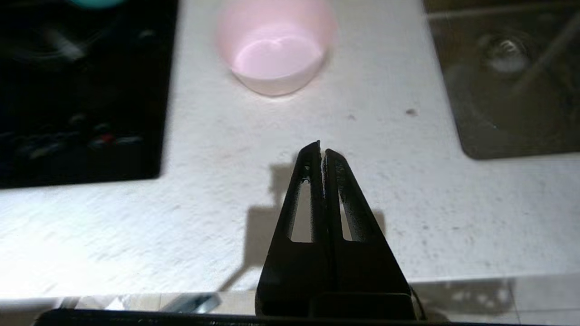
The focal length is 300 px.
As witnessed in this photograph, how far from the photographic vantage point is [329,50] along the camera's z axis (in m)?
0.324

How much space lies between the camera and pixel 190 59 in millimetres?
335

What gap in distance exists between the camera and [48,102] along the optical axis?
32.3cm

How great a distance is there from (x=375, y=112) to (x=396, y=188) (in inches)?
3.09

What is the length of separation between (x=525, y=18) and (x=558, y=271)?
27.3cm

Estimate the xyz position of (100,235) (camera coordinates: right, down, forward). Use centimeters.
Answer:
(-18.0, 6.5, 27.4)

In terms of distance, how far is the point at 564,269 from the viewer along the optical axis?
9.24 inches

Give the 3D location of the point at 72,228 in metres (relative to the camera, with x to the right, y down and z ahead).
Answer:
(-0.209, 0.060, 0.278)

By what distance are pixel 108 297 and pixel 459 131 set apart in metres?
0.353

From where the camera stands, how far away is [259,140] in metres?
0.293

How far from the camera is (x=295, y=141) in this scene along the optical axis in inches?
11.37

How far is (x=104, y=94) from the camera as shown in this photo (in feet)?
1.055

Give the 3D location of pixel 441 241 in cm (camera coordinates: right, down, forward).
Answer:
(12.4, 6.4, 24.8)

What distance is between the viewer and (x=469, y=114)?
28.7 centimetres

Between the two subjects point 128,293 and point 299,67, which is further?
point 299,67

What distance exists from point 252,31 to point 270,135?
0.125 m

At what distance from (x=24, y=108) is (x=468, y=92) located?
47.2 cm

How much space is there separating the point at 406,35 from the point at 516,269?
0.250m

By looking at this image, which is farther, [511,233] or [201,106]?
[201,106]

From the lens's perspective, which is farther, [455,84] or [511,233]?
[455,84]

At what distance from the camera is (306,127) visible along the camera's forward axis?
0.293 m
